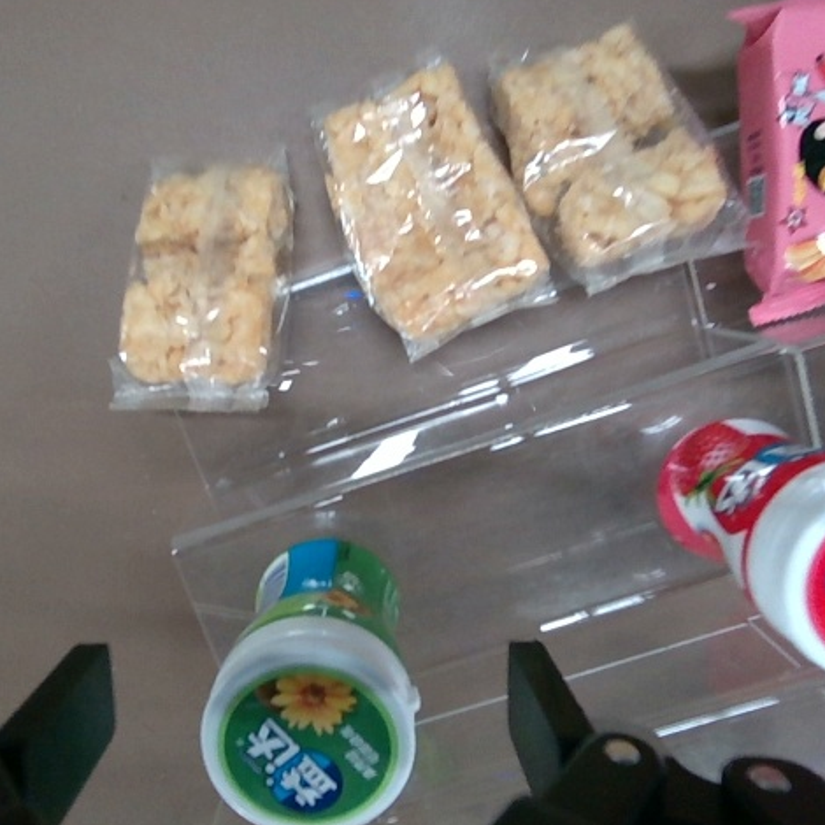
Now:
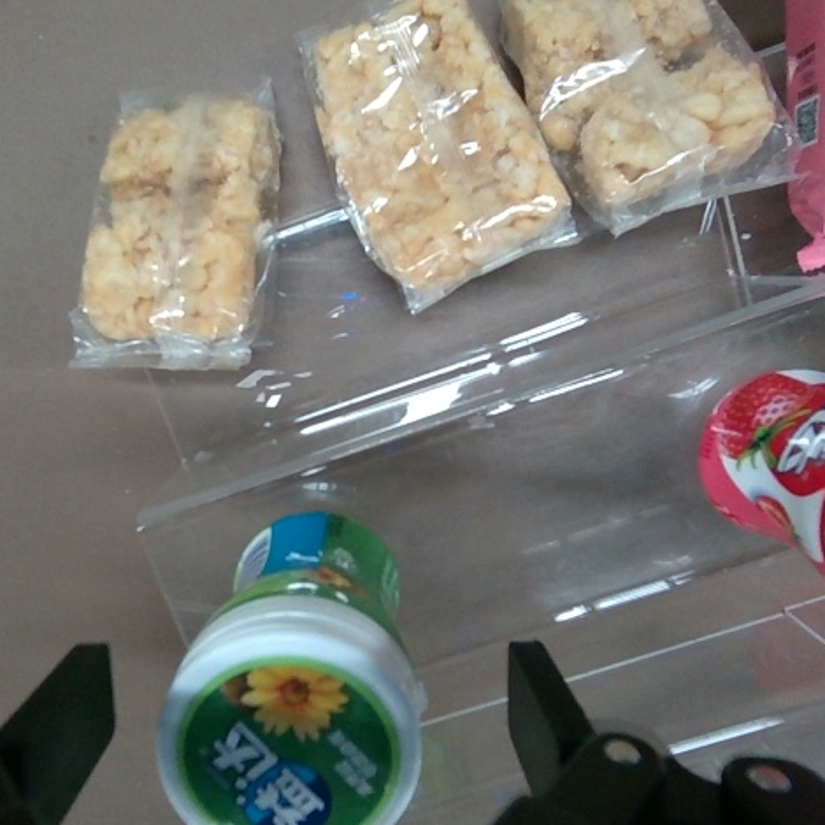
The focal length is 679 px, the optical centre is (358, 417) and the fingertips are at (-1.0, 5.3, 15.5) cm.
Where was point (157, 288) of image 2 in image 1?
[186, 339]
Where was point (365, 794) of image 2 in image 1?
[370, 777]
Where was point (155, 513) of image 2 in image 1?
[187, 538]
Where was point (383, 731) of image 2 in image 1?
[384, 727]
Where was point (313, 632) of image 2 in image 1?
[326, 647]
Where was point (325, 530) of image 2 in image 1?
[335, 556]
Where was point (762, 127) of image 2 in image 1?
[716, 203]
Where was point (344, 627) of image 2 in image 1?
[352, 642]
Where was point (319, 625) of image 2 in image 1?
[331, 641]
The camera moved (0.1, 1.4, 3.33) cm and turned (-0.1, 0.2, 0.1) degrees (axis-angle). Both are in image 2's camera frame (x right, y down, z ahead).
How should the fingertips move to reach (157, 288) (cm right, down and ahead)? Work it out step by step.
Match in image 1: (186, 339)
Lens distortion: small
Corrected for the turn = (186, 339) rotated by (0.1, -0.2, -0.1) degrees = (183, 338)
Disparity in y = 338 - 288 = 50 px
Pixels from centre = 338 - 417 = -79 px
Depth = (focal length * move down - pixels from centre * move ahead) / disparity = (679 * 1.4 - (-79) * 3.33) / 50 = (950.6 - (-263.07)) / 50 = 1213.67 / 50 = 24.3 cm
Right of the camera = (x - centre x) * depth / focal length = (157 - 358) * 24.3 / 679 = -7.2 cm
Down from the camera = (y - centre y) * depth / focal length = (288 - 417) * 24.3 / 679 = -4.6 cm
Offset = (right, down, depth) - fingertips = (-7.2, -4.6, 24.3) - (-1.0, 5.3, 15.5) = (-6.2, -9.9, 8.8) cm
If I closed now, would that point be between the fingertips? no
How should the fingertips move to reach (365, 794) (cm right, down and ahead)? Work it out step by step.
Match in image 1: (370, 777)
Lens distortion: small, but the shift is too small to rely on once the turn is undone
Estimated depth ~ 13.8 cm
Right of the camera = (x - centre x) * depth / focal length = (365 - 358) * 13.8 / 679 = 0.1 cm
Down from the camera = (y - centre y) * depth / focal length = (794 - 417) * 13.8 / 679 = 7.7 cm
Offset = (right, down, depth) - fingertips = (0.1, 7.7, 13.8) - (-1.0, 5.3, 15.5) = (1.1, 2.4, -1.7) cm
If I closed now, would that point be between the fingertips? no
